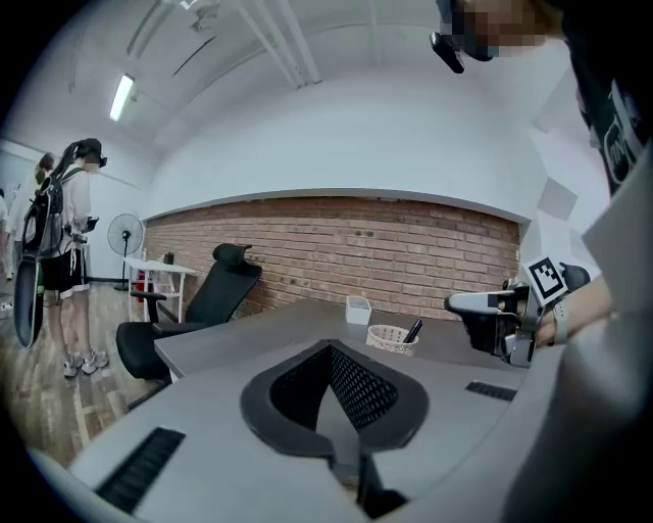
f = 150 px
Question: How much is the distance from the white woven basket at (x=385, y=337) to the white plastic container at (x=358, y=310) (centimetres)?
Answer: 30.5cm

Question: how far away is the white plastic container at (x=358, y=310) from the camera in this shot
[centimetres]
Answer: 58.3cm

